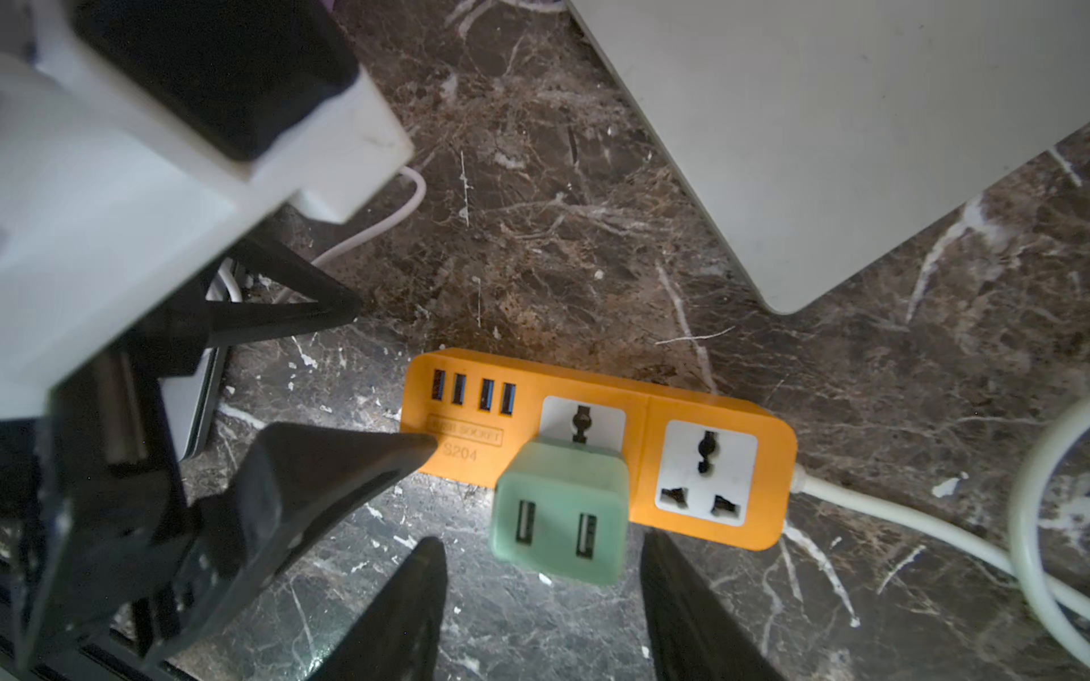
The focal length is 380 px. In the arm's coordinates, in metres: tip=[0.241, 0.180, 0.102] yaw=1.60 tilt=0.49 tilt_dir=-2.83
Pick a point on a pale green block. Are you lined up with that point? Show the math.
Pale green block: at (557, 513)
Spot straight below the gripper: (553, 524)
Offset right in the image ≈ 0.001 m
Offset up in the image ≈ 0.003 m
Image right, in the arm's axes = (cos(yaw), sin(yaw)) = (cos(1.60), sin(1.60)) = (-0.029, 1.000)
Image up, in the arm's axes = (-sin(yaw), cos(yaw)) = (-1.000, -0.029)
Move = offset right × image right + offset up × image up = 0.001 × (-0.029, 1.000) + 0.003 × (-1.000, -0.029) = (-0.003, 0.001) m
New position = tip + move = (0.241, 0.180) + (-0.003, 0.001) = (0.238, 0.181) m
Length of the move = √((-0.003)² + 0.001²) = 0.003 m
Lined up (within 0.02 m)? 0.003 < 0.02, so yes
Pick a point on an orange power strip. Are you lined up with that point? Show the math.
Orange power strip: at (648, 424)
Spot straight below the gripper: (553, 524)
Offset right in the image ≈ 0.032 m
Offset up in the image ≈ 0.019 m
Image right, in the arm's axes = (cos(yaw), sin(yaw)) = (cos(1.60), sin(1.60)) = (-0.029, 1.000)
Image up, in the arm's axes = (-sin(yaw), cos(yaw)) = (-1.000, -0.029)
Move = offset right × image right + offset up × image up = 0.032 × (-0.029, 1.000) + 0.019 × (-1.000, -0.029) = (-0.020, 0.031) m
New position = tip + move = (0.241, 0.180) + (-0.020, 0.031) = (0.221, 0.211) m
Length of the move = √((-0.020)² + 0.031²) = 0.037 m
Lined up (within 0.02 m)? 0.037 ≥ 0.02, so no
